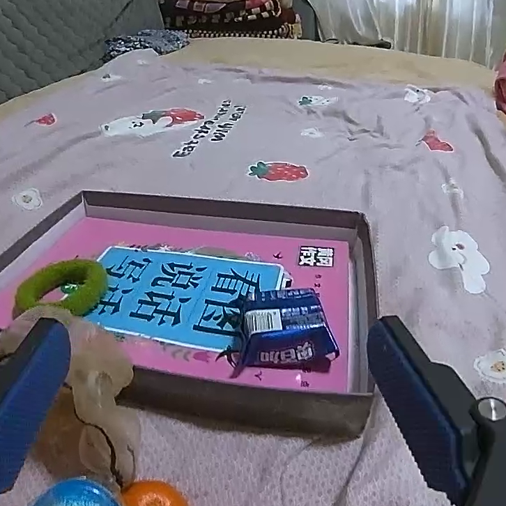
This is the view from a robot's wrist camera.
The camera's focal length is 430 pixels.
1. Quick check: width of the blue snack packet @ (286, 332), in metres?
0.057 metres
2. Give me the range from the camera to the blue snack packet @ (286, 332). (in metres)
0.256 metres
